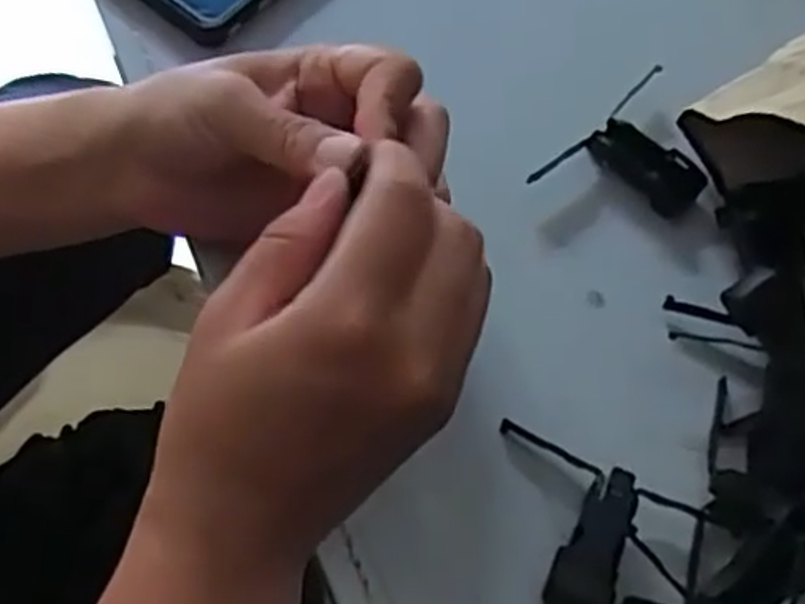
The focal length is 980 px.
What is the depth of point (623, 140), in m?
0.378
